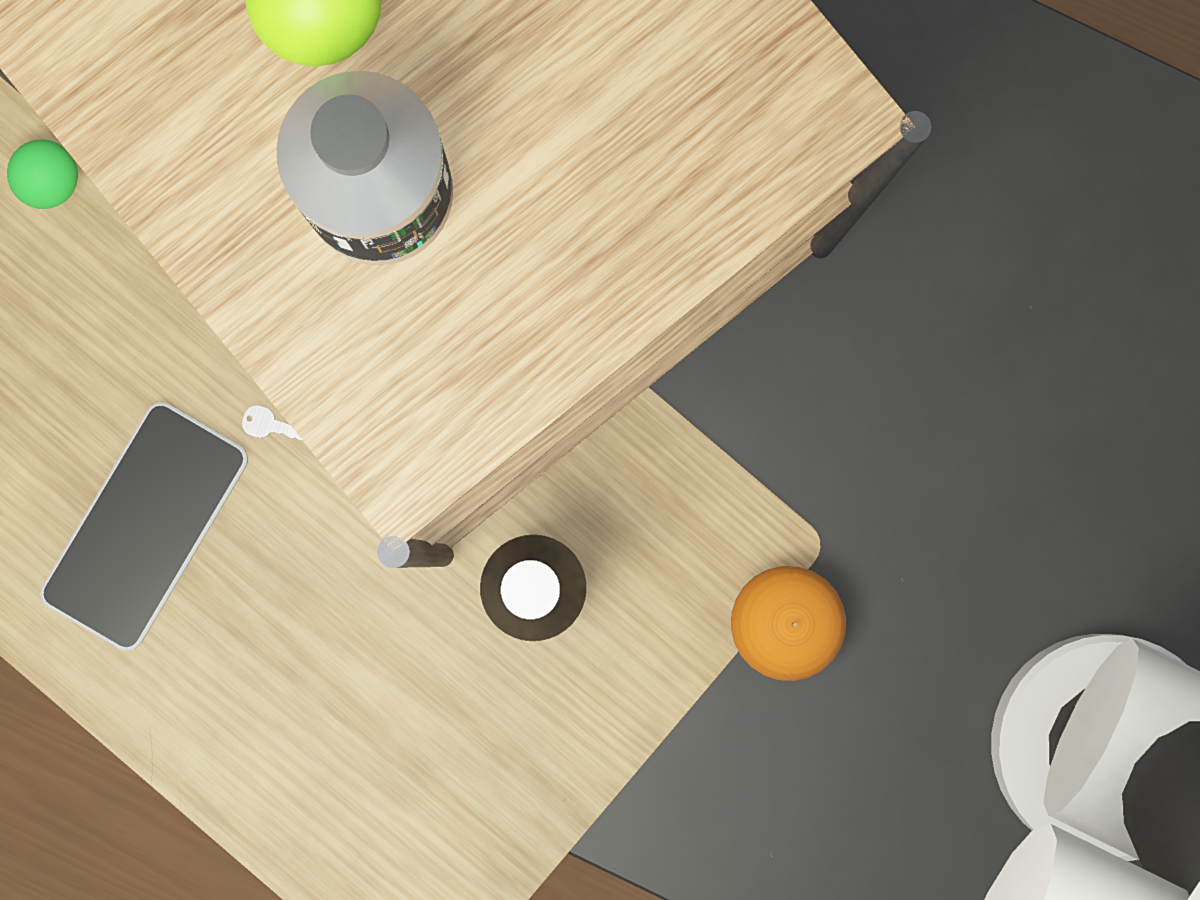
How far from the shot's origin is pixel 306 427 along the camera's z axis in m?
1.016

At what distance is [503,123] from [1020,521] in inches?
20.87

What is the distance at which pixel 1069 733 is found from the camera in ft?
4.091

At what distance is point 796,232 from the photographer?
1.217 meters

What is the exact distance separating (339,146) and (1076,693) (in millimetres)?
681

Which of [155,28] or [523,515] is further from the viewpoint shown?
[523,515]

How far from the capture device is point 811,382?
1414mm

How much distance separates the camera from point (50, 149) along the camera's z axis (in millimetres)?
1376

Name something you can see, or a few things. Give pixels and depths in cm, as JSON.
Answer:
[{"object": "phone", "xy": [144, 526], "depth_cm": 139.3}, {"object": "bottle", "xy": [366, 167], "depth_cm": 88.6}]

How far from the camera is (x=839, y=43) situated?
3.374ft

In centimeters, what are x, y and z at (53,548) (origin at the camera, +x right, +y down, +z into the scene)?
(-33.9, 6.1, 140.0)

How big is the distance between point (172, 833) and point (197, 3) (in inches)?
48.03

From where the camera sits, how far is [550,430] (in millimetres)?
1209

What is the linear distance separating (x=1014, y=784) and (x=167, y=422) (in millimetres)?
565

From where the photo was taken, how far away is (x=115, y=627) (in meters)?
1.390

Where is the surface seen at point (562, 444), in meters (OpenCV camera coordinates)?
(-0.023, -0.003, 1.401)

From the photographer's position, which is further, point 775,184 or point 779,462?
point 779,462

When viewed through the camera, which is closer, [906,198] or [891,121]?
[891,121]
